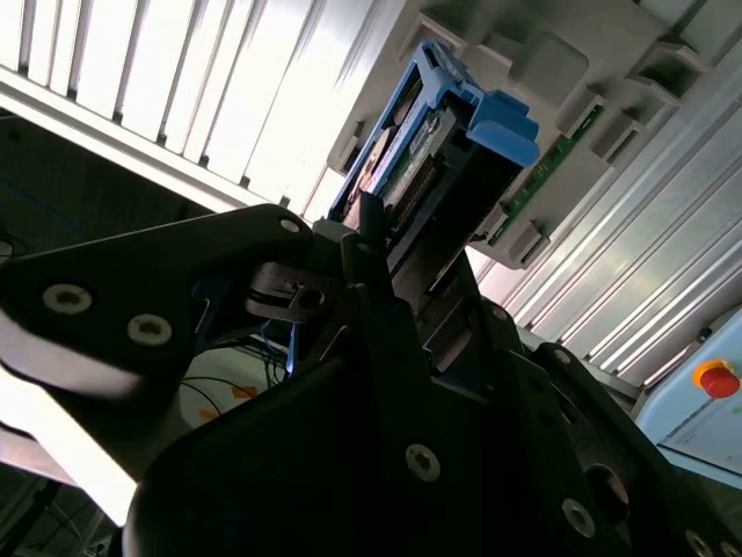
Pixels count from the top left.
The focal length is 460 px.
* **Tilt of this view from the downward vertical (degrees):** 32°
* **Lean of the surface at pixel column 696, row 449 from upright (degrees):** 85°
